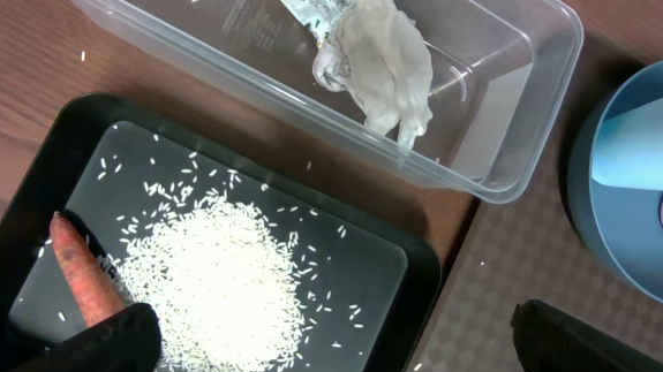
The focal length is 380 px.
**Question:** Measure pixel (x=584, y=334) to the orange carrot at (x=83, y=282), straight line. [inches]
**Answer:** 10.7 inches

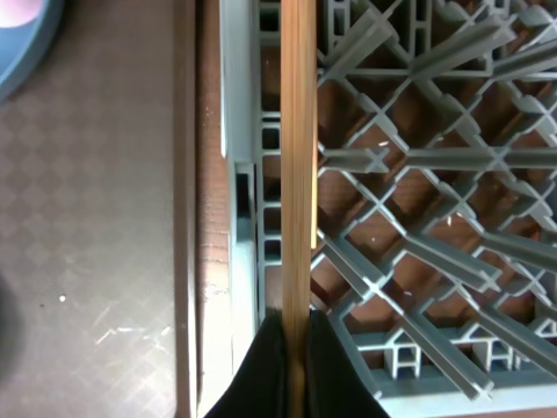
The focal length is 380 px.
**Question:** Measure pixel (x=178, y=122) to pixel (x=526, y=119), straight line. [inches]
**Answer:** 8.6 inches

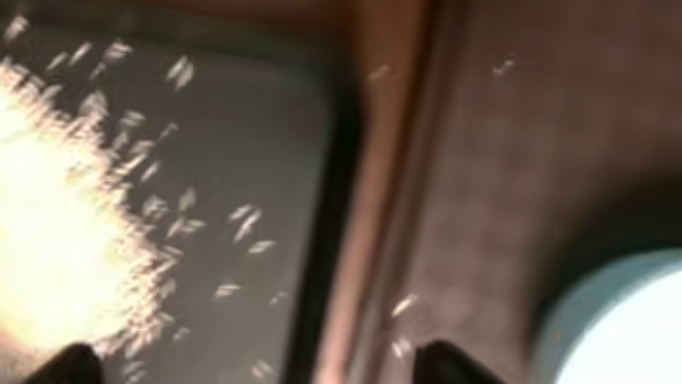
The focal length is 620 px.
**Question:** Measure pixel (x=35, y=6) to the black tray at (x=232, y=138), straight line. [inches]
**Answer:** 3.6 inches

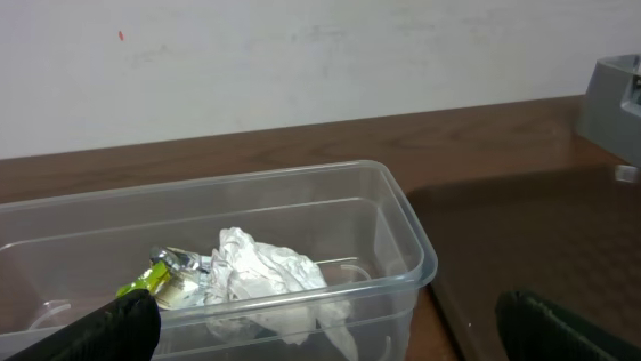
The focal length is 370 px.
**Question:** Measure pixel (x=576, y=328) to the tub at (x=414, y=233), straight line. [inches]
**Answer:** 5.8 inches

